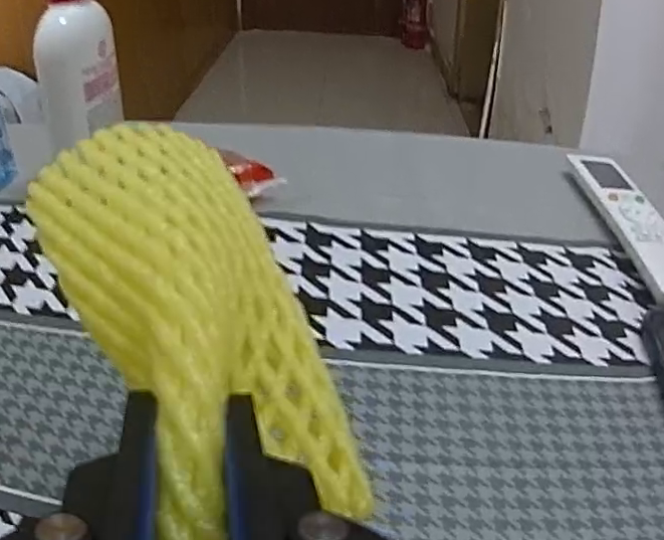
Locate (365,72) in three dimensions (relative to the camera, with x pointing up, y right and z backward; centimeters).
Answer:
(99.8, 19.7, -305.8)

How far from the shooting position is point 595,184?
44.7cm

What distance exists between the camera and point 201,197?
0.15 metres

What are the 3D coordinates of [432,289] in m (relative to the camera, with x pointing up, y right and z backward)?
(-0.011, 0.059, -0.358)

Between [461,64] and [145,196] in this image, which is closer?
[145,196]

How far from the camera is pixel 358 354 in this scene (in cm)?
30.9

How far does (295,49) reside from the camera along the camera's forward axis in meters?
3.34

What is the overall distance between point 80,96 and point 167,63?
6.869 feet

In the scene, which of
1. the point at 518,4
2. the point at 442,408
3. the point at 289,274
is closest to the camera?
the point at 442,408

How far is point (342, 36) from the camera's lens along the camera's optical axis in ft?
11.94

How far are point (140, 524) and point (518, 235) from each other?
0.37 metres

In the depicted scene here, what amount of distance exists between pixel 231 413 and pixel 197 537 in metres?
0.02

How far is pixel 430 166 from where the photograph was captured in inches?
19.23

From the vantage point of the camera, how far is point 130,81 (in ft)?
6.22

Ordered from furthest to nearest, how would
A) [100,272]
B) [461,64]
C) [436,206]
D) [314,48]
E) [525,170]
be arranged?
[314,48] > [461,64] > [525,170] > [436,206] > [100,272]

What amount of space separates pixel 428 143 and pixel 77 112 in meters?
0.30

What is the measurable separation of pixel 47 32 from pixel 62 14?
15 millimetres

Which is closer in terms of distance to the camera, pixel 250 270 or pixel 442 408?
pixel 250 270

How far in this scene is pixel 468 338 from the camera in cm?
32.4

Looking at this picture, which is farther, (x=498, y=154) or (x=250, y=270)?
(x=498, y=154)

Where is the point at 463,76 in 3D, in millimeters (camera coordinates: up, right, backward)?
(870, 637, -2718)

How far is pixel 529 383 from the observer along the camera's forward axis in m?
0.30

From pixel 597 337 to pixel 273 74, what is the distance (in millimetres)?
2836
